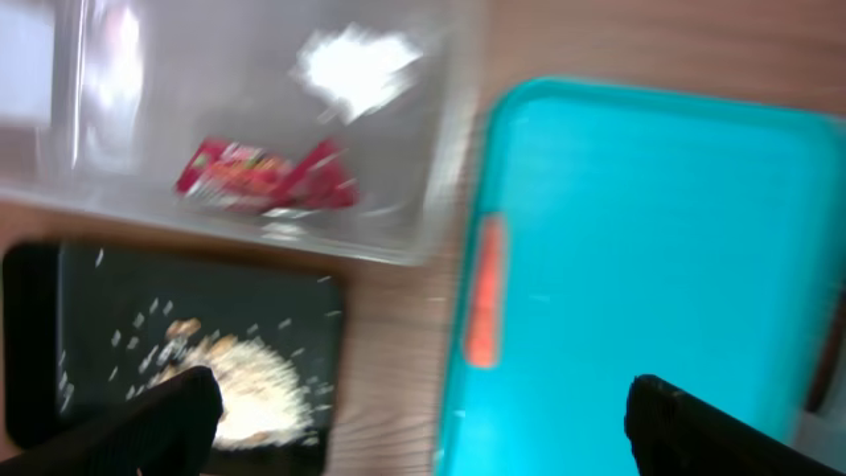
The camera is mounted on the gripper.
1. How far ahead of your fingertips is the shallow black tray at <81, 288>, counting only the way the gripper faces? A rough figure will do.
about 24 cm
2. Which way must you shift to be aligned with the teal tray at <665, 197>: left or right?
right
3. Measure how far the red snack wrapper is from the gripper's fingertips. A rough figure will do.
about 29 cm
